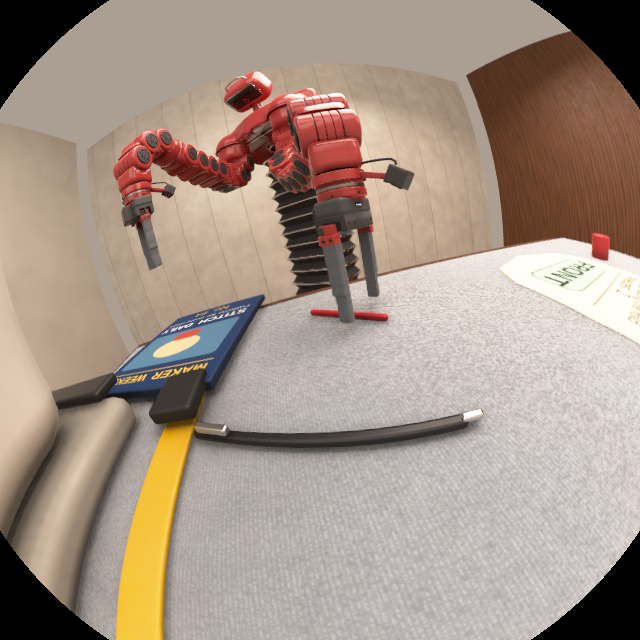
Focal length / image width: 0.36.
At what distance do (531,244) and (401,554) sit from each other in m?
0.93

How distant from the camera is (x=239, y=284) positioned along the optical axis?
1965mm

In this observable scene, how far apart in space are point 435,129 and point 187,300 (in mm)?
3137

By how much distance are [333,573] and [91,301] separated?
93.52 inches

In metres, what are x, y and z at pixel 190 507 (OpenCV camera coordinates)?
(-0.090, 0.130, 0.105)

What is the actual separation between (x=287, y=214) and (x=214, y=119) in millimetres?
1569

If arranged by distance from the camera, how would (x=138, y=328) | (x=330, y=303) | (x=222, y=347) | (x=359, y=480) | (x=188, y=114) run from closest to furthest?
(x=359, y=480)
(x=222, y=347)
(x=330, y=303)
(x=188, y=114)
(x=138, y=328)

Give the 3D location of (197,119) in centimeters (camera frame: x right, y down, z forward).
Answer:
(-110.2, -180.3, 130.6)

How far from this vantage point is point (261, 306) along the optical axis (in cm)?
51.0

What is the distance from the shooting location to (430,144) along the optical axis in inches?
68.73

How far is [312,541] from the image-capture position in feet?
0.27

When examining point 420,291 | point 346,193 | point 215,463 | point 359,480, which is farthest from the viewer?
point 420,291

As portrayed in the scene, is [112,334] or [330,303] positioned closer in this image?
[330,303]

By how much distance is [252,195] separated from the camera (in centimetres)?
170.6

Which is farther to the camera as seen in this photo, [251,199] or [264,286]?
[264,286]

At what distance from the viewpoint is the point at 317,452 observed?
142 millimetres

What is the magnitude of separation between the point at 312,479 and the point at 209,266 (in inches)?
81.35

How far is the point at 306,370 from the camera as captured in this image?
0.780 feet

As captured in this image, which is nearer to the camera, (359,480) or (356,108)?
(359,480)

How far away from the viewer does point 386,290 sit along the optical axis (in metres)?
0.40

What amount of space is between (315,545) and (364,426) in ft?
0.30

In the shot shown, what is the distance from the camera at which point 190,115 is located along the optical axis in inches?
49.95

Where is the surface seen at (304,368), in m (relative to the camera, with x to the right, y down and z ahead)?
(-0.016, 0.052, 0.242)
